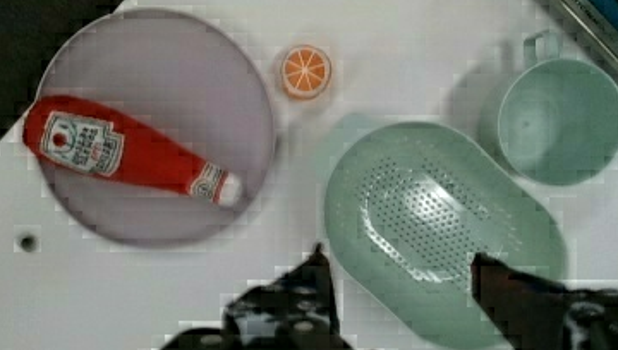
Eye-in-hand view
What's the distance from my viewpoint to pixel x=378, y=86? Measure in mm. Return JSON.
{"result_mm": 569}
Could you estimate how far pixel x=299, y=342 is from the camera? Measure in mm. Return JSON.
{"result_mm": 103}
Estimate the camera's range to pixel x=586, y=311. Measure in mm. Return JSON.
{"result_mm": 123}
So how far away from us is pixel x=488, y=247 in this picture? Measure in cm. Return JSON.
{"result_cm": 53.5}
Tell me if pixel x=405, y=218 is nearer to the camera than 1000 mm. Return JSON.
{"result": true}
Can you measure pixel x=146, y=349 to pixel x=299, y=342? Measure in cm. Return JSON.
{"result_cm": 51.5}
